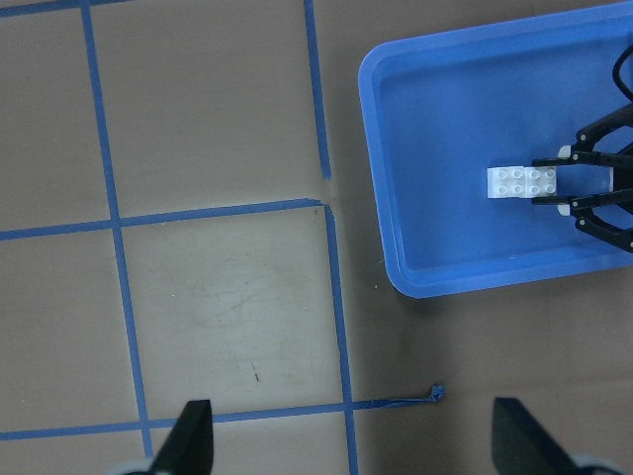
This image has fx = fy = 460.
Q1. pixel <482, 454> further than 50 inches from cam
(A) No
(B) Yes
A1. A

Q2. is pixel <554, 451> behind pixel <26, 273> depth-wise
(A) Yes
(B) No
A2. B

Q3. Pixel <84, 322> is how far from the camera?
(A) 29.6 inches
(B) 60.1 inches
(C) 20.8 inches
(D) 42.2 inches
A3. C

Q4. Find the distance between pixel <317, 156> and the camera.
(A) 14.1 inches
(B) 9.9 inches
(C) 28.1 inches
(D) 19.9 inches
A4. D

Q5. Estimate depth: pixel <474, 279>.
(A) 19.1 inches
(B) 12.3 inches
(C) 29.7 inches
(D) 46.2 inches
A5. A

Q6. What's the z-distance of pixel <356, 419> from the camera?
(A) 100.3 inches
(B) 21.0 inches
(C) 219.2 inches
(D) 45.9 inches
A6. B

